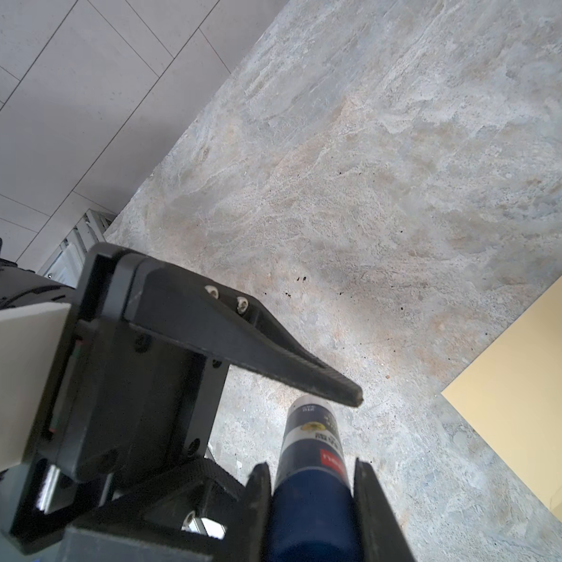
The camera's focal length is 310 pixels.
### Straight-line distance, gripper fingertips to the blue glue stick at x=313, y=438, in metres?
0.013 metres away.

